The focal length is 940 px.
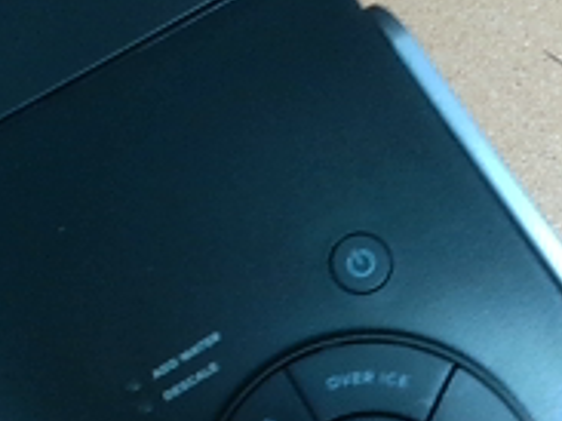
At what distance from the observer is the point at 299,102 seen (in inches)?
7.78

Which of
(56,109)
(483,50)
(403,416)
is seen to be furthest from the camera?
(483,50)

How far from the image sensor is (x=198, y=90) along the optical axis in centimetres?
19.9

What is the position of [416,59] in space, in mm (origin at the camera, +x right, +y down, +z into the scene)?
(29, -32, 200)

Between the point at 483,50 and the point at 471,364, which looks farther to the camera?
the point at 483,50

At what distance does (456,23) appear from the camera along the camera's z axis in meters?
0.535

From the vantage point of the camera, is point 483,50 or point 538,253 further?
point 483,50

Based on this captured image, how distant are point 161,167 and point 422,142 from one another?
5.4 cm

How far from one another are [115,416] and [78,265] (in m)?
0.031

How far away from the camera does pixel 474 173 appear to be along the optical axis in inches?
7.57

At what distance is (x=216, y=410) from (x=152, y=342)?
1.8 cm

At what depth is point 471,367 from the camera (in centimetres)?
18.2

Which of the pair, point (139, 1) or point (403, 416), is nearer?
point (403, 416)

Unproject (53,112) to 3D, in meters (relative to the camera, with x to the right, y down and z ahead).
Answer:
(-0.048, -0.021, 0.200)

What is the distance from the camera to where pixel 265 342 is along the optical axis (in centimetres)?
18.5

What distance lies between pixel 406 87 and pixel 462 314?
4.9 cm

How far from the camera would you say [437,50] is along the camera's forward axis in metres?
0.531

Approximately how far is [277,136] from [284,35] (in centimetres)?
2.3

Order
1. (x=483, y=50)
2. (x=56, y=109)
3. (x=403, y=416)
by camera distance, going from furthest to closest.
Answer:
(x=483, y=50), (x=56, y=109), (x=403, y=416)

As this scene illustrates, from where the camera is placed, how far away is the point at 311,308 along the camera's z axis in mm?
186

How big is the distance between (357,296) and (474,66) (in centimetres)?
36.7

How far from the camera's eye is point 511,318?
18.4 centimetres

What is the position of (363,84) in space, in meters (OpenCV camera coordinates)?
(0.018, -0.027, 0.198)
